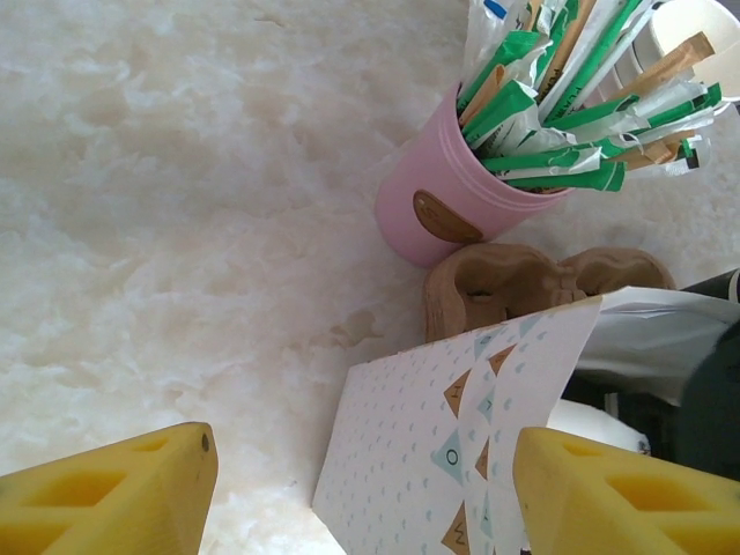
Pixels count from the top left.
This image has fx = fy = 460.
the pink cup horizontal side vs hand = right
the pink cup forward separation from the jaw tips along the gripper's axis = 9 in
